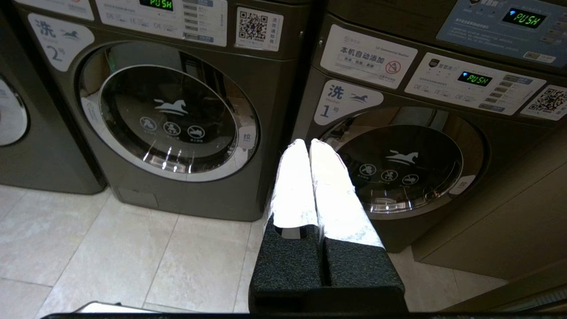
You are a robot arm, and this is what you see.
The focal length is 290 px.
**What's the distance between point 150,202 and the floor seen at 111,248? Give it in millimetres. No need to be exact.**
231 mm

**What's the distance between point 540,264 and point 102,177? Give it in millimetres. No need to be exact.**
1944 mm

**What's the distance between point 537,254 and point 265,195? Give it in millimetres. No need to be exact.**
1169 mm

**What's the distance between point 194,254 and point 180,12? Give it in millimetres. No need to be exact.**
940 mm

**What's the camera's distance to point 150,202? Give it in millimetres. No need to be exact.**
1233 mm

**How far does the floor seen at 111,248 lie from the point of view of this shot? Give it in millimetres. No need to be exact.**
1163 mm

